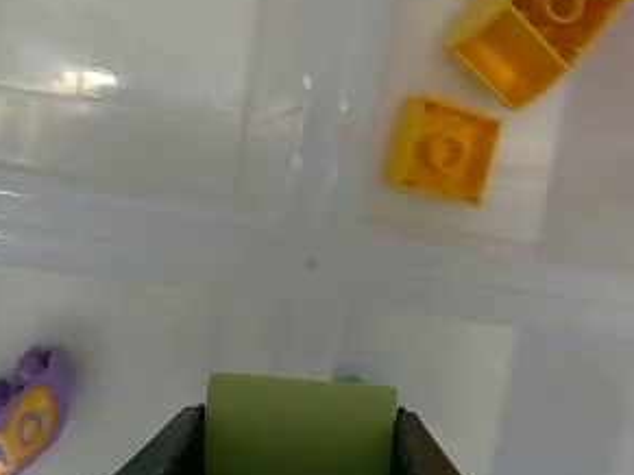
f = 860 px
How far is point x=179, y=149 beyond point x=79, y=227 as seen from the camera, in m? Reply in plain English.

0.076 meters.

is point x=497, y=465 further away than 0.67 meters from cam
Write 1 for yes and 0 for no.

0

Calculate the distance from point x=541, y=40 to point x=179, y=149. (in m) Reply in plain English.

roughly 0.123 meters

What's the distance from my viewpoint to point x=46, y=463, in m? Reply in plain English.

It's roughly 0.296 meters from the lens.

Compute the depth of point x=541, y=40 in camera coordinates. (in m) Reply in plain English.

Estimated at 0.275 meters.

